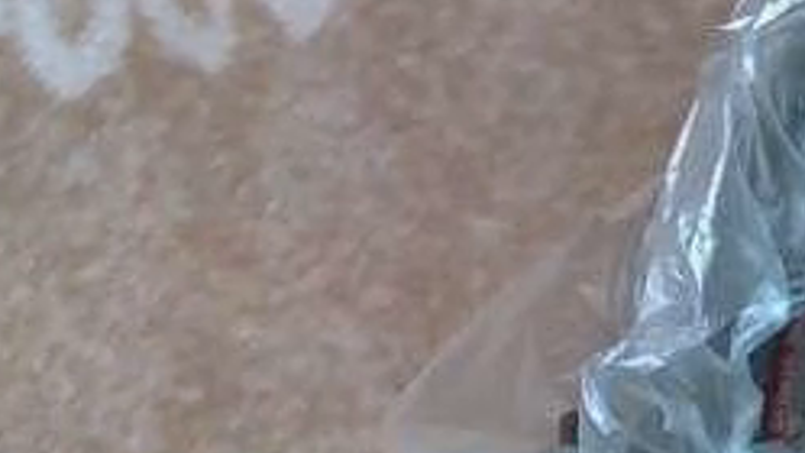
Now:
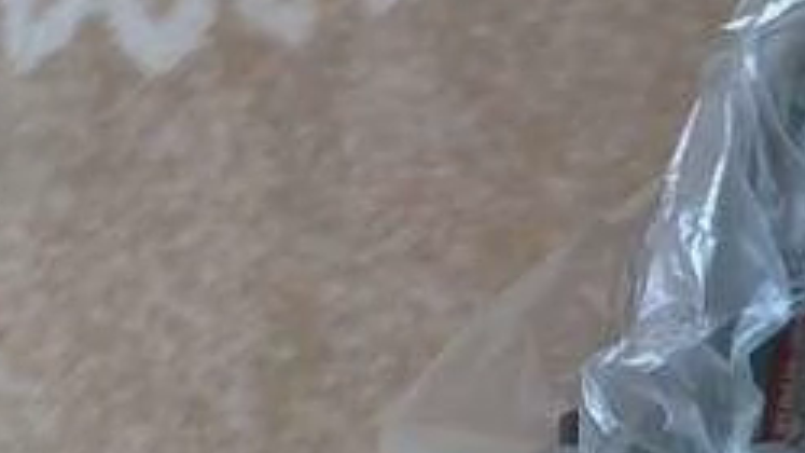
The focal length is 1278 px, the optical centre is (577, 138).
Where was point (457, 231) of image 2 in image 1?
[375, 270]
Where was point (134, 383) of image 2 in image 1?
[30, 424]
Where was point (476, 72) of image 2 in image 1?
[401, 104]
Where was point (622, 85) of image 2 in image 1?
[551, 121]
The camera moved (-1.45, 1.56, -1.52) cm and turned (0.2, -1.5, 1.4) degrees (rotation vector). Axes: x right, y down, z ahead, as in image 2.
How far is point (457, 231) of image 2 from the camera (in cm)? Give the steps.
Same point in image 1: (375, 270)
Lens distortion: small
Corrected for the turn = (375, 270) rotated by (-0.2, 1.5, -1.4) degrees = (412, 278)
Parallax in y = 278 − 231 = 47 px
Pixels from centre = 278 − 138 = 140 px
Depth = (focal length × move down − pixels from centre × move ahead) ÷ parallax = (1278 × 1.56 − 140 × (-1.52)) ÷ 47 = (1993.68 − (-212.8)) ÷ 47 = 2206.48 ÷ 47 = 46.9 cm
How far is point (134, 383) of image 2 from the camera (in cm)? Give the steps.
Same point in image 1: (30, 424)
Lens distortion: small
Corrected for the turn = (30, 424) rotated by (-0.2, 1.5, -1.4) degrees = (76, 438)
Parallax in x = 76 − 134 = -58 px
Pixels from centre = 76 − 577 = -501 px
Depth = (focal length × move right − pixels from centre × move ahead) ÷ parallax = (1278 × (-1.45) − (-501) × (-1.52)) ÷ (-58) = (-1853.1 − 761.52) ÷ (-58) = -2614.62 ÷ (-58) = 45.1 cm
